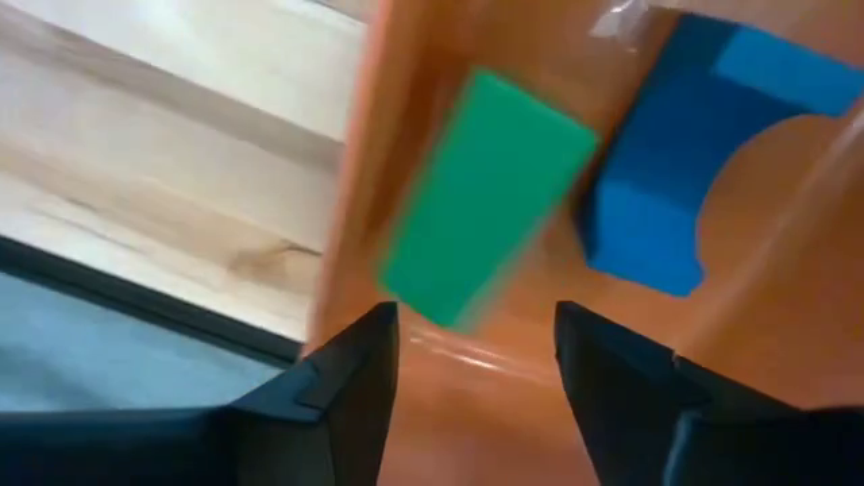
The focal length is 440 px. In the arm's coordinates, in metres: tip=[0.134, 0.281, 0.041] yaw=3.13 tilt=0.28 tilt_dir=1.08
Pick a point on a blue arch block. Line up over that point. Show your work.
Blue arch block: pixel (689, 162)
Where the gripper would land: (486, 281)
Gap right in the image: about 0.049 m
Gap up in the image: about 0.031 m
Image right, in the arm's axes = (cos(yaw), sin(yaw)) = (cos(3.13), sin(3.13)) = (-1.000, 0.012)
Image up, in the arm's axes = (-sin(yaw), cos(yaw)) = (-0.012, -1.000)
Move = gap right * image right + gap up * image up = 0.049 * (-1.000, 0.012) + 0.031 * (-0.012, -1.000) = (-0.049, -0.030) m
New position = tip + move = (0.134, 0.281) + (-0.049, -0.030) = (0.085, 0.251) m
Distance to move = sqrt((-0.049)^2 + (-0.030)^2) = 0.057 m
Lined up already (within 0.02 m)? 0.057 >= 0.02, so no
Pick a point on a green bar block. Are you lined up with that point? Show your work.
Green bar block: pixel (485, 201)
Where the gripper would land: (486, 281)
Gap right in the image: about -0.001 m
Gap up in the image: about 0.024 m
Image right, in the arm's axes = (cos(yaw), sin(yaw)) = (cos(3.13), sin(3.13)) = (-1.000, 0.012)
Image up, in the arm's axes = (-sin(yaw), cos(yaw)) = (-0.012, -1.000)
Move = gap right * image right + gap up * image up = -0.001 * (-1.000, 0.012) + 0.024 * (-0.012, -1.000) = (0.001, -0.024) m
New position = tip + move = (0.134, 0.281) + (0.001, -0.024) = (0.135, 0.257) m
Distance to move = sqrt(0.001^2 + (-0.024)^2) = 0.024 m
Lined up (within 0.02 m)? 0.024 >= 0.02, so no
